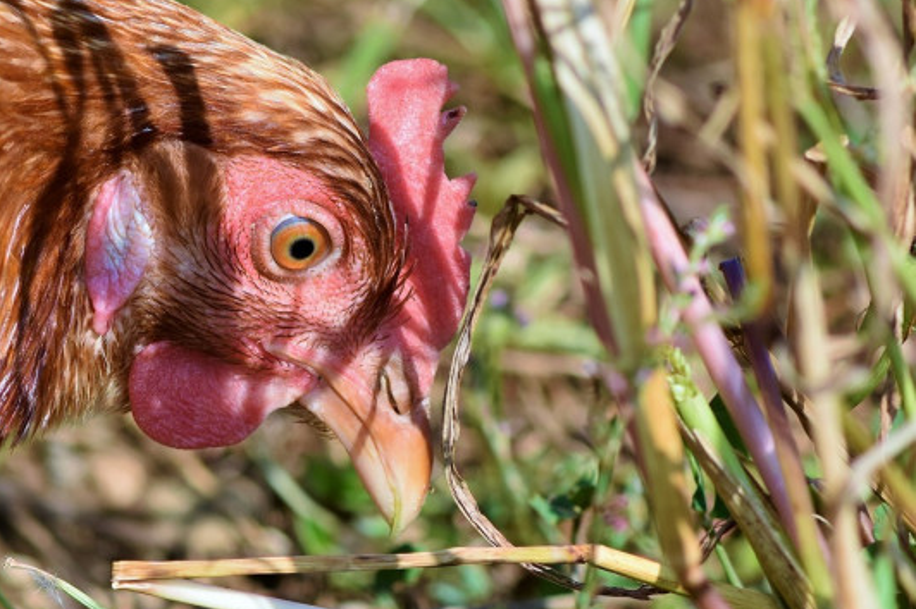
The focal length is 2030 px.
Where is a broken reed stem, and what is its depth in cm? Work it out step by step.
Location: (439, 561)
Endpoints: (119, 561), (775, 602)
Size in pixels = √((775 - 119)² + (602 - 561)²) = 657 px
Actual size ≈ 8.8 cm
Depth = focal length · actual size / size in pixels = 2030 · 8.8 / 657 = 27.2 cm
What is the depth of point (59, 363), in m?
0.309
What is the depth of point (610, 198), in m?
0.234
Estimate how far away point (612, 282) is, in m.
0.237
